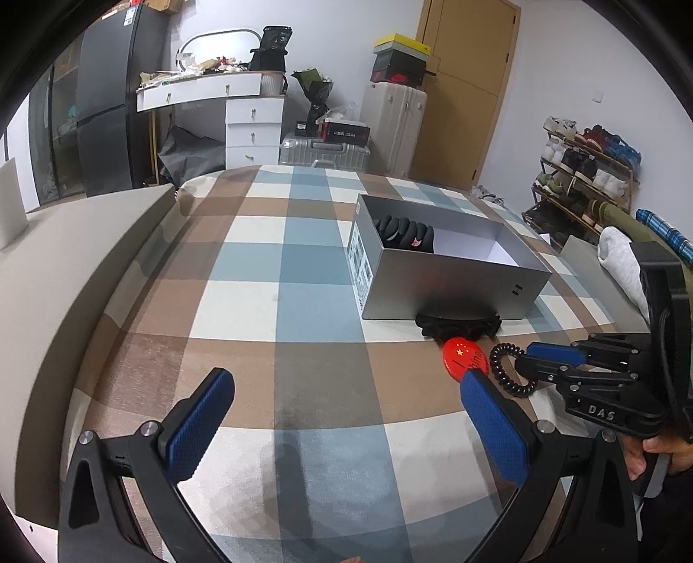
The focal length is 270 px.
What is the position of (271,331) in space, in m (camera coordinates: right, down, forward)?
(-0.053, 0.026, 0.183)

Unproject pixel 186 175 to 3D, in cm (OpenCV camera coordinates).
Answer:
(-104.2, -78.0, 137.3)

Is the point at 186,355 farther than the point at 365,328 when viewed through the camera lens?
No

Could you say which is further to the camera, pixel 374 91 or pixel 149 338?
pixel 374 91

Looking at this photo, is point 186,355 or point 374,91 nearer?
point 186,355

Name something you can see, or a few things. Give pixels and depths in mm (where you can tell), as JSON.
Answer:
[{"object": "black coil hair tie", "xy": [510, 368]}, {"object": "red badge", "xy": [464, 357], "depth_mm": 184}, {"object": "checked bedspread", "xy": [243, 312], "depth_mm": 191}, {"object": "open grey box", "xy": [446, 282], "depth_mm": 191}]

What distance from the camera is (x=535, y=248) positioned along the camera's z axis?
421 mm

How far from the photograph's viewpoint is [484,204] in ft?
1.795

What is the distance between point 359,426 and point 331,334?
0.072 m

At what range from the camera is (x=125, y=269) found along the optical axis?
169mm

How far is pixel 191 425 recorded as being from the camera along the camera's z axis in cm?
6.5

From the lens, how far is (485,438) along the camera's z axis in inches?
3.02

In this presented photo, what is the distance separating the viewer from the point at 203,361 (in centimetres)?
15.3

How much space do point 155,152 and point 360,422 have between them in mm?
2002

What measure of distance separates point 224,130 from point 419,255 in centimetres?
207.4

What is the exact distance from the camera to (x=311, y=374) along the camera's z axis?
164 millimetres

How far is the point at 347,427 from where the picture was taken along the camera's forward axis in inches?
5.53

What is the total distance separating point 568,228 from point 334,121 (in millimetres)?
1498
